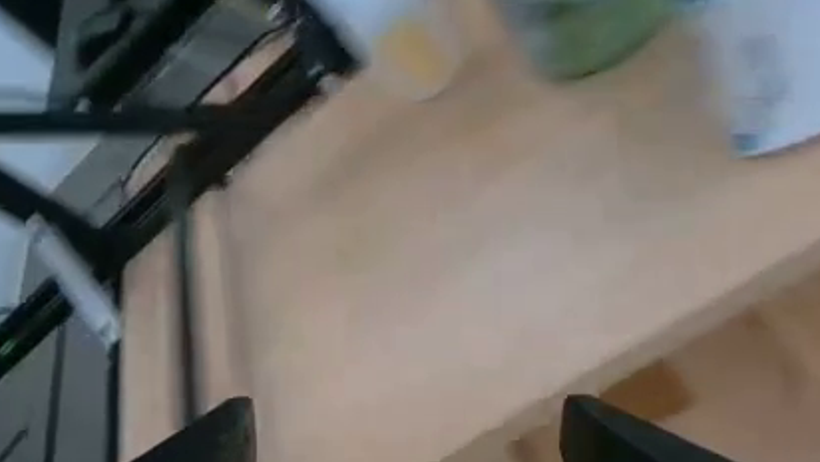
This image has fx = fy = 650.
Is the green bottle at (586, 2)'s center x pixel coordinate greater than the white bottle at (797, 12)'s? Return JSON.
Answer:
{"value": "no"}
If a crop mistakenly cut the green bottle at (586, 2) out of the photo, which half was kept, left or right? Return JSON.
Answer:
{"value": "left"}
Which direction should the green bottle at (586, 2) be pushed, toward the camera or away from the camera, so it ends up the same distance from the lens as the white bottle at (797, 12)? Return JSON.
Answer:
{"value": "toward the camera"}
